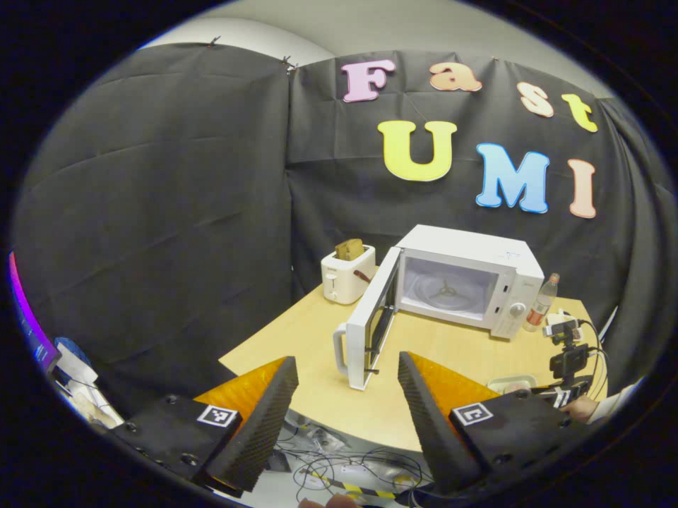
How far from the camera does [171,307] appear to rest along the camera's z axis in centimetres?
66.2

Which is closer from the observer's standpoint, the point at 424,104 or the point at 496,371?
the point at 496,371

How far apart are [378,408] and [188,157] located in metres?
1.061

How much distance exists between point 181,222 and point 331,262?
23.19 inches

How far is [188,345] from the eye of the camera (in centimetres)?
71.4

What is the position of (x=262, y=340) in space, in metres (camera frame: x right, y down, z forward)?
(-0.231, 0.291, 0.599)

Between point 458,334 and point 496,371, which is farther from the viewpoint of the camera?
point 458,334

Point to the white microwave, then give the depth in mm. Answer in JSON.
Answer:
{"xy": [473, 282], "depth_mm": 691}

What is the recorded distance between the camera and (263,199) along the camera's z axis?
990 millimetres

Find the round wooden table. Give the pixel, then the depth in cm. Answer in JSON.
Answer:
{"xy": [445, 346], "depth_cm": 54.2}

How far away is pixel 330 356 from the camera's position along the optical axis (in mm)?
545

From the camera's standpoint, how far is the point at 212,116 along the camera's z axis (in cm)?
65.1

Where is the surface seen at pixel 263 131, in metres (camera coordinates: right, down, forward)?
(-0.370, -0.668, 0.888)

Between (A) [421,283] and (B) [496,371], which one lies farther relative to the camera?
(A) [421,283]

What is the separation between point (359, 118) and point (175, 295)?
3.885 ft

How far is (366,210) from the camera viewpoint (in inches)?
41.10

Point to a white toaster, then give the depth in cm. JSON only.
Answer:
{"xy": [347, 275], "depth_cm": 73.6}

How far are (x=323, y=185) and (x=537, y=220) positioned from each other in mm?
1051

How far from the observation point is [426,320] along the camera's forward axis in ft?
2.174

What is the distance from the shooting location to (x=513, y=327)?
479 millimetres
